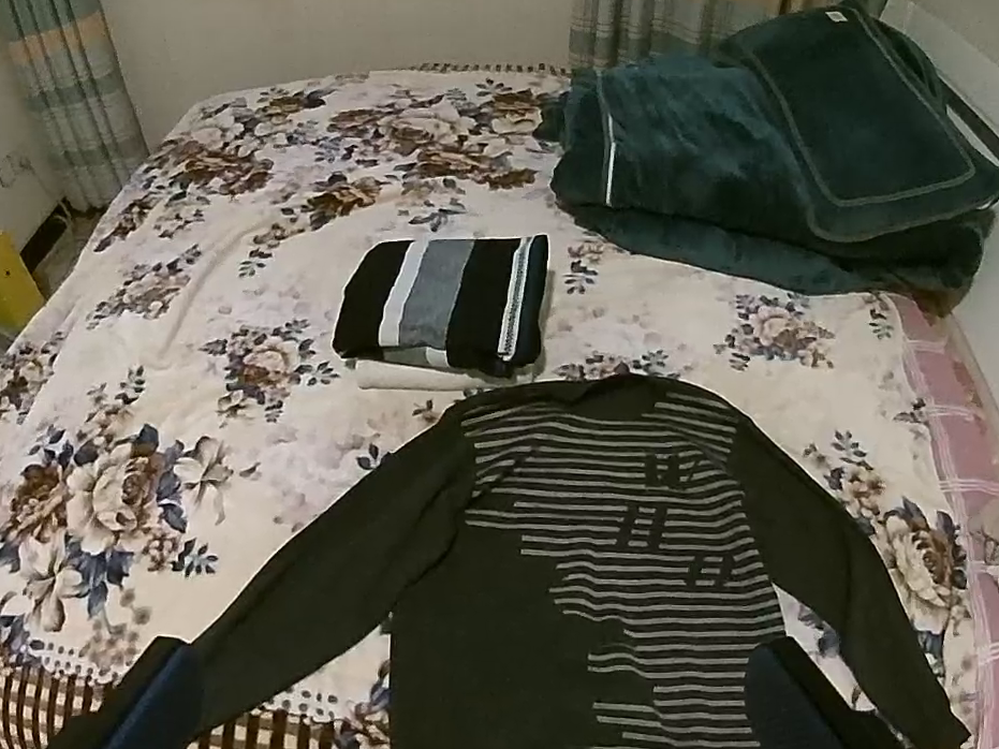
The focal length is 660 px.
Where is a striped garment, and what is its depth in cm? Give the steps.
Location: (432, 303)
Edges: (345, 291), (541, 308)
Span in the image = √((541 − 345)² + (308 − 291)²) = 197 px
Physical span ≈ 28.3 cm
Depth = focal length × physical span ÷ span in the image = 660 × 28.3 ÷ 197 = 94.8 cm
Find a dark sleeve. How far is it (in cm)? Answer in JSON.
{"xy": [349, 564], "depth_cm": 76.1}
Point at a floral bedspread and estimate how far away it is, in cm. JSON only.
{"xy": [171, 420], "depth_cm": 90.9}
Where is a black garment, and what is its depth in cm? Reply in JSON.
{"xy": [575, 555], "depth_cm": 77.9}
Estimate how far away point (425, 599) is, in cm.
74.5
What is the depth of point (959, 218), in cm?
84.2
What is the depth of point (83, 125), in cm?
173.5
